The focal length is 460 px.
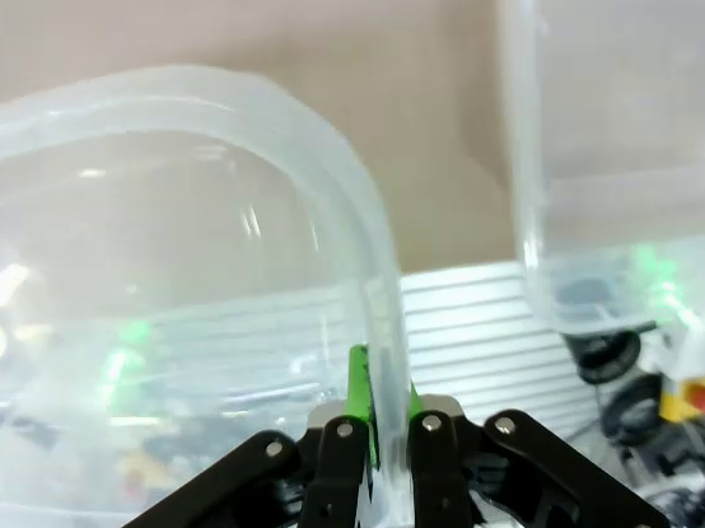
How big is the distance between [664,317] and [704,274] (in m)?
0.072

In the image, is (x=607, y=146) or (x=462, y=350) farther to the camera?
(x=462, y=350)

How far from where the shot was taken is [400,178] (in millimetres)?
292

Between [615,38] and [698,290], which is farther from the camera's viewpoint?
[698,290]

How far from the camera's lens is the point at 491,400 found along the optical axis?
60.6 cm

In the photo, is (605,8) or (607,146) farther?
(607,146)

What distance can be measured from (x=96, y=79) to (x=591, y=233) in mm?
363

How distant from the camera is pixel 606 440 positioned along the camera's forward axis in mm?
661

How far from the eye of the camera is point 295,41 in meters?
0.246

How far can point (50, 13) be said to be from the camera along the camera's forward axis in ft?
0.743

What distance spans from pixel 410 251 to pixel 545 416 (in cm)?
46.3

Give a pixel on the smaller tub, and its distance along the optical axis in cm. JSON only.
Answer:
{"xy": [638, 145], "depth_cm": 27.3}

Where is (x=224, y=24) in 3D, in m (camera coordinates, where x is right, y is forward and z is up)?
(-0.076, 0.240, 0.140)

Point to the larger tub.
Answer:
(219,209)

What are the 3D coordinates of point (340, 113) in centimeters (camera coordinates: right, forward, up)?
(-0.8, 27.0, 9.1)

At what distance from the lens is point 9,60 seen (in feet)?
0.787

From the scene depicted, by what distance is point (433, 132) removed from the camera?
0.904 ft

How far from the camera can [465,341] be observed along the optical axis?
1.798 feet

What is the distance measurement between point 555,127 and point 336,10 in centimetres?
15.5
